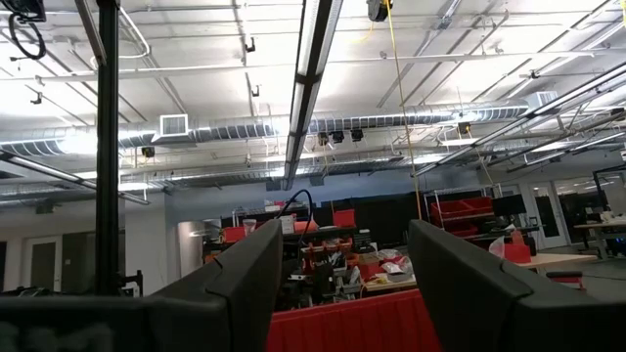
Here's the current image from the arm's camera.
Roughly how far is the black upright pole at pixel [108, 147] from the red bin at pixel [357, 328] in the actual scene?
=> Just about 0.70 m.
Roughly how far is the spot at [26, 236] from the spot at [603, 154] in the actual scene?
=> Just about 9.08 m.
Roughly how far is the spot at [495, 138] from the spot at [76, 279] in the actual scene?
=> Just about 6.54 m.
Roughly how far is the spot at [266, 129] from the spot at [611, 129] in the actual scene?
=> Just about 5.30 m.
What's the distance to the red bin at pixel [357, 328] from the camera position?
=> Roughly 0.54 m.
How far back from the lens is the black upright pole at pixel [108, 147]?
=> The depth is 0.76 m.
